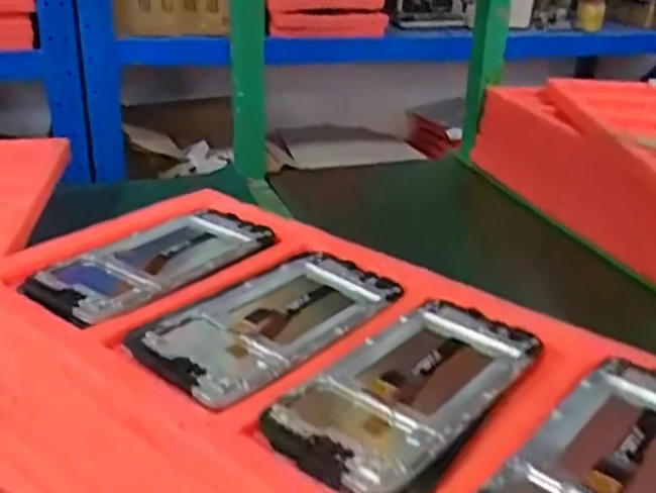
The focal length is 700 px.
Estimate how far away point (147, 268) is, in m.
0.454
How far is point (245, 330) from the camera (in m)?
0.396
